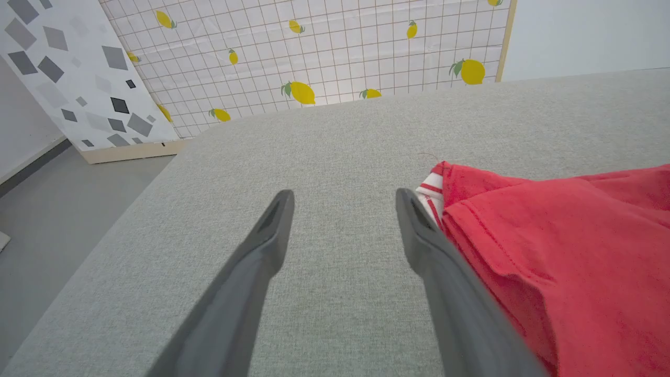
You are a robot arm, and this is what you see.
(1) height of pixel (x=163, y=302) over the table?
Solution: Approximately 0 millimeters.
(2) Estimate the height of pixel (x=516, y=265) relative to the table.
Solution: Approximately 38 millimeters.
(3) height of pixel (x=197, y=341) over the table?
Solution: Approximately 121 millimeters.
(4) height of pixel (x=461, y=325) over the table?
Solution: Approximately 108 millimeters.
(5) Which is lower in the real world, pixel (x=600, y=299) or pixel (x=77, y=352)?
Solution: Pixel (x=77, y=352).
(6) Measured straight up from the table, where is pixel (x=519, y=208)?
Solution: Approximately 37 millimeters.
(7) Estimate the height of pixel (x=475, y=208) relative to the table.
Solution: Approximately 38 millimeters.
